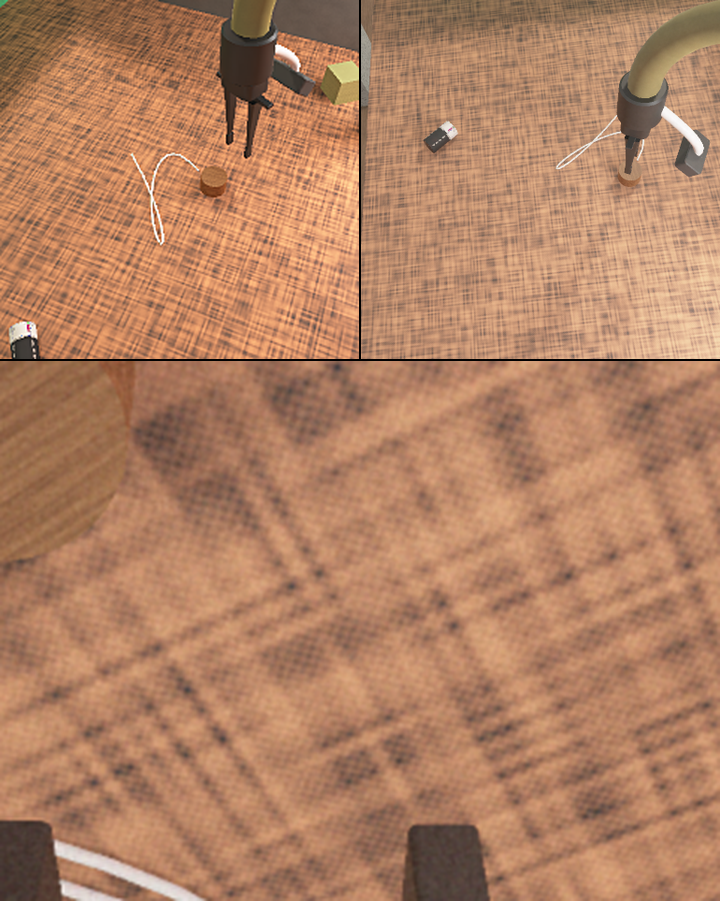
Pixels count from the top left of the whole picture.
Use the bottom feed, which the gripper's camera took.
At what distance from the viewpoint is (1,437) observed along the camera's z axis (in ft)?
0.573

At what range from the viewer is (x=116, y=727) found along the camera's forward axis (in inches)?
9.50

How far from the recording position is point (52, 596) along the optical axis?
0.222 meters

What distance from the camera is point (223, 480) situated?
0.213 m

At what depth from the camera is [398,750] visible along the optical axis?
0.828 ft

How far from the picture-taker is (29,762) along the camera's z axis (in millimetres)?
244
